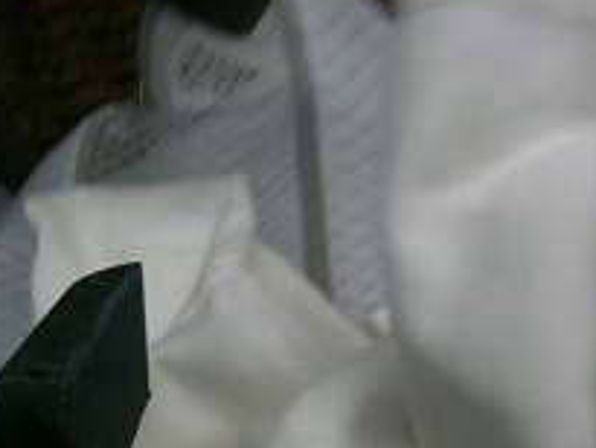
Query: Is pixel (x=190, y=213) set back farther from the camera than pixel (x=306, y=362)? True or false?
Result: true
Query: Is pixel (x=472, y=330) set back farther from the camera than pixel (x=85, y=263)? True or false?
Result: false
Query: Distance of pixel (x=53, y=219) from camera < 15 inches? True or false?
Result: true
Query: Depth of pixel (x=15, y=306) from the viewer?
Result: around 8 inches
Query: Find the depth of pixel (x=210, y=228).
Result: around 8 inches
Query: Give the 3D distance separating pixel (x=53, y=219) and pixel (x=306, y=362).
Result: around 4 inches
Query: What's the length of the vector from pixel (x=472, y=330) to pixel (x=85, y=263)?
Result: around 6 inches
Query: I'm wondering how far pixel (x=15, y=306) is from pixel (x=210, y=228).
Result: around 3 inches
